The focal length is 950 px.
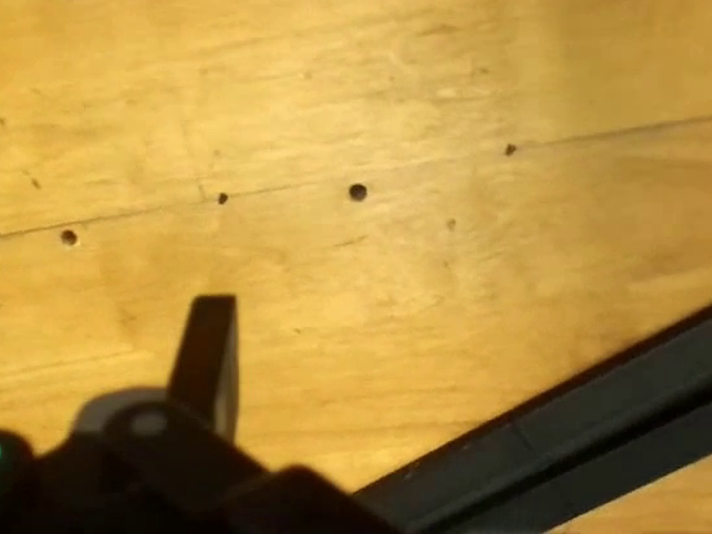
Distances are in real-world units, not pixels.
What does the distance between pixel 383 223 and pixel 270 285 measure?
0.232 ft

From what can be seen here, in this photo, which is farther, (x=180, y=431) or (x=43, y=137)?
(x=43, y=137)

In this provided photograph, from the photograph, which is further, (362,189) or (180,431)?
(362,189)

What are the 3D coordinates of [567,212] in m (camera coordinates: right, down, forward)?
(0.103, -0.027, 0.466)

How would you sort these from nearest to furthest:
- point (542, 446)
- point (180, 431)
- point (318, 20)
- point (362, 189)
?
point (180, 431)
point (318, 20)
point (362, 189)
point (542, 446)

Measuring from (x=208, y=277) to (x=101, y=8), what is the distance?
5.90 inches

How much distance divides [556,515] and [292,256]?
197 millimetres

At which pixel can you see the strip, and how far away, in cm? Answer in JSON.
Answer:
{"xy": [620, 395], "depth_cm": 49.1}

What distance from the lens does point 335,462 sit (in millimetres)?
539

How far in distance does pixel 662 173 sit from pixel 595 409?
0.415 feet

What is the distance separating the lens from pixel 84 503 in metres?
0.111

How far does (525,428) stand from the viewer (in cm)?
50.6

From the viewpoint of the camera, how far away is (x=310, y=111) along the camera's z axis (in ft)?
1.524

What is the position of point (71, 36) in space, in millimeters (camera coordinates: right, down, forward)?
(-144, -116, 466)

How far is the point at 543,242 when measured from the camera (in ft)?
1.553

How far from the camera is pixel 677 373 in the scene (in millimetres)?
483

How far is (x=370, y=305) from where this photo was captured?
1.640 ft

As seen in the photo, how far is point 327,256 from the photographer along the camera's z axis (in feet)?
1.617
